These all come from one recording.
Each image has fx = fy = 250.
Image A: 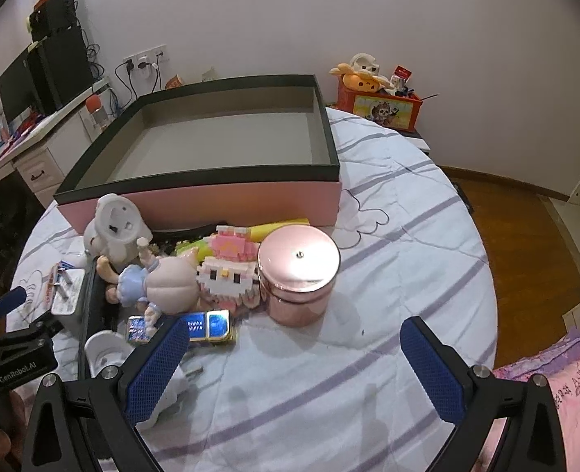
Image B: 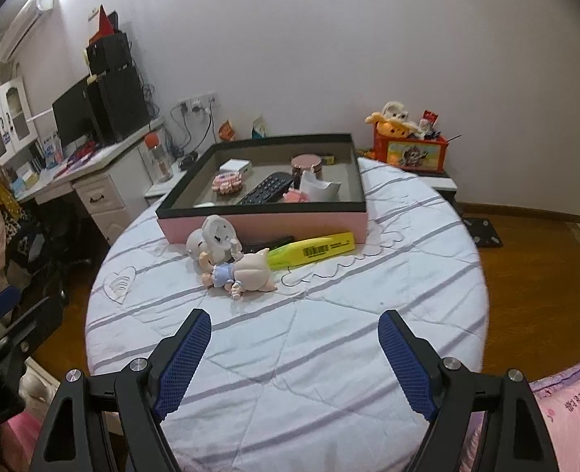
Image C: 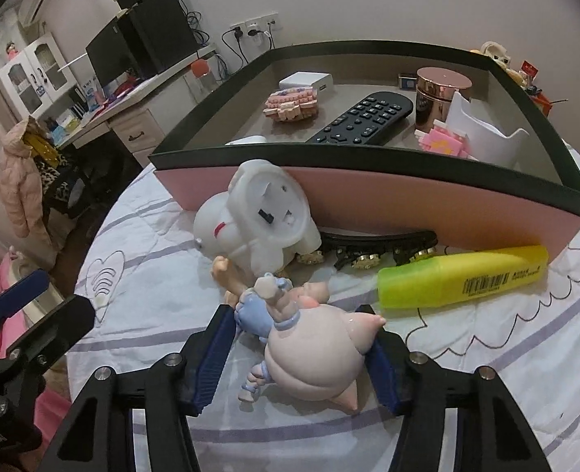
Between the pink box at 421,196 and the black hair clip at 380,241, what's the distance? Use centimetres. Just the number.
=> 3.4
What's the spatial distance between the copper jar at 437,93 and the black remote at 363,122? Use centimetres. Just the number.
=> 6.4
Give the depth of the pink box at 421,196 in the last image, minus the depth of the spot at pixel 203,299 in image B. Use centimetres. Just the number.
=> -16.2
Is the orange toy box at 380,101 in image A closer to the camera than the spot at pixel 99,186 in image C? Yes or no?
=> Yes
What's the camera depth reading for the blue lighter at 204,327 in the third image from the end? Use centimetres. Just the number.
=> 14.6
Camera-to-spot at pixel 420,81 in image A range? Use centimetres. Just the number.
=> 95.3
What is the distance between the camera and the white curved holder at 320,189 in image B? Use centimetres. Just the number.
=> 31.0
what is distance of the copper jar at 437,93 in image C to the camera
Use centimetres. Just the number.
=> 13.7
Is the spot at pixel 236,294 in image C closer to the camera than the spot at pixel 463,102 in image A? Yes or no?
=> Yes
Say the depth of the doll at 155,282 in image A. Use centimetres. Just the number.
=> 14.6
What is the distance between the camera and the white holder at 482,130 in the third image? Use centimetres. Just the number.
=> 10.1
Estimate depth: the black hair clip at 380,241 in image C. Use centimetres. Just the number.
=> 12.9
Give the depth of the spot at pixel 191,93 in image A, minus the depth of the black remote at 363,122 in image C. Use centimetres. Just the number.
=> 14.4
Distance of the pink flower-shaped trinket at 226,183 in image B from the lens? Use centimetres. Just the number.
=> 40.2
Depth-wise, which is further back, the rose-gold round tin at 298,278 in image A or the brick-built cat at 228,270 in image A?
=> brick-built cat
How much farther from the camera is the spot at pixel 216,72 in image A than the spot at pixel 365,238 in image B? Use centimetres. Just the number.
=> 65.1
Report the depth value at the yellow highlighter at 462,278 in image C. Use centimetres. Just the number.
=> 9.6
